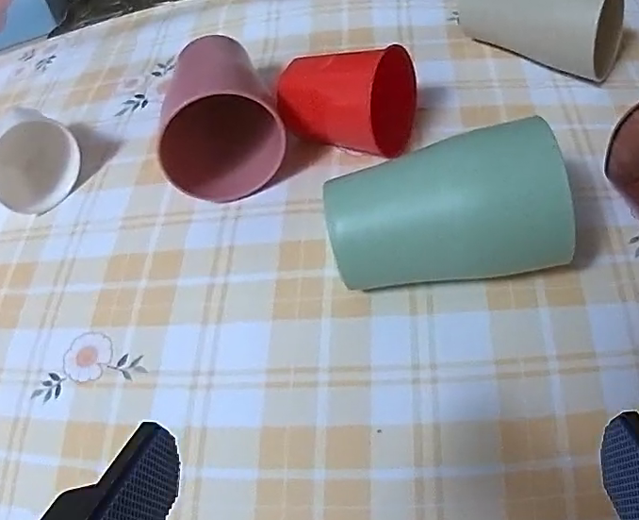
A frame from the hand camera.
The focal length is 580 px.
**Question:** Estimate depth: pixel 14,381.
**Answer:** Roughly 0.288 m.

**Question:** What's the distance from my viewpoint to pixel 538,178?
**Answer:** Estimated at 0.225 m.

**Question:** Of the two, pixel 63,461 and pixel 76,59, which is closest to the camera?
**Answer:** The nearer one is pixel 63,461.

